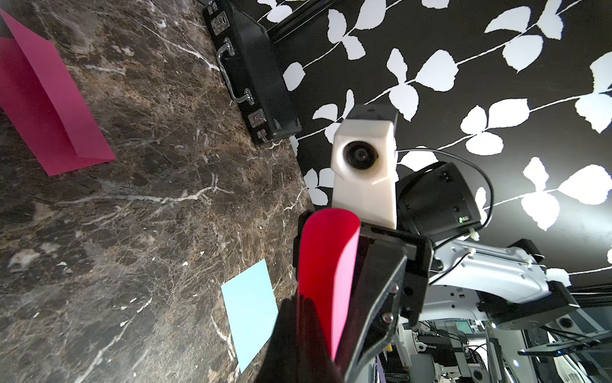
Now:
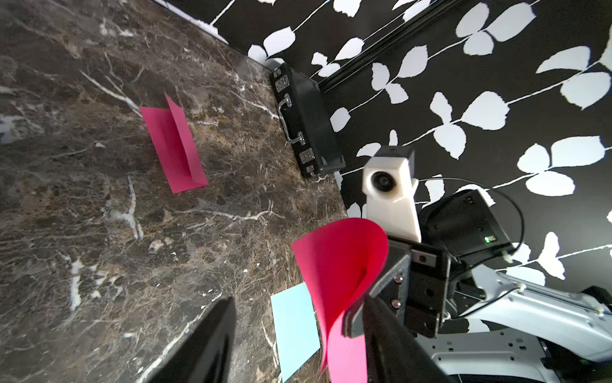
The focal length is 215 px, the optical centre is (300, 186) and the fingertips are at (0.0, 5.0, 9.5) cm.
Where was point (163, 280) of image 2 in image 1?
[45, 305]
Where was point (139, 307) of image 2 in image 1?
[1, 356]
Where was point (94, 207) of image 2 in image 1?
out of view
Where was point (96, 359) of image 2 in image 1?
out of view
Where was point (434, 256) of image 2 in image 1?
[414, 246]
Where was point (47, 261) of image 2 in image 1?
out of view
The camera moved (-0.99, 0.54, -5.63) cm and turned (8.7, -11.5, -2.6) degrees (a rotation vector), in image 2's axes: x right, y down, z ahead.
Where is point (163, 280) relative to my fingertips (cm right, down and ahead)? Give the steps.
Same point in image 1: (45, 305)
Lens distortion: small
Without the rotation = (45, 305) rotated by (-8.7, 11.5, 2.6) degrees = (109, 313)
Shift in x = 109 − 163 = -54 px
Pixels from centre = 109 − 300 = -191 px
Depth = (focal length × move right − pixels from centre × move ahead) / shift = (215 × (-0.99) − (-191) × (-5.63)) / (-54) = (-212.85 − 1075.33) / (-54) = -1288.18 / (-54) = 23.9 cm
Right of the camera ≈ -15.3 cm
Down from the camera ≈ 9.8 cm
Offset = (right, down, depth) − fingertips = (-15.3, 9.8, 23.9) − (0.0, 5.0, 9.5) = (-15.3, 4.8, 14.4) cm
Between the fingers? no
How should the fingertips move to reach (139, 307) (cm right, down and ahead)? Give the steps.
Same point in image 1: (1, 356)
Lens distortion: small, but non-square pixels can throw off triangulation
Estimated depth ≈ 21.9 cm
Right of the camera ≈ -16.5 cm
Down from the camera ≈ 11.7 cm
Offset = (right, down, depth) − fingertips = (-16.5, 11.7, 21.9) − (0.0, 5.0, 9.5) = (-16.5, 6.7, 12.4) cm
Between the fingers? no
